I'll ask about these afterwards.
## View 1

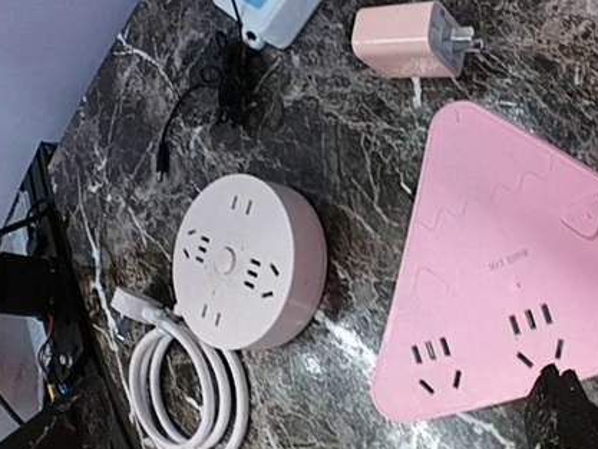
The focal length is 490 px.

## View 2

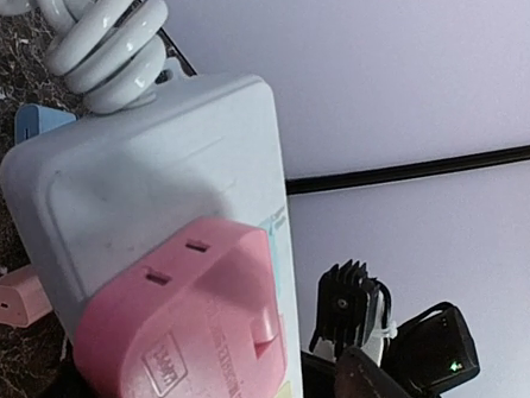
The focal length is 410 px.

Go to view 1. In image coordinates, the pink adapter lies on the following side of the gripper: right.
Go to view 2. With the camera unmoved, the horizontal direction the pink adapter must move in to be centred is right.
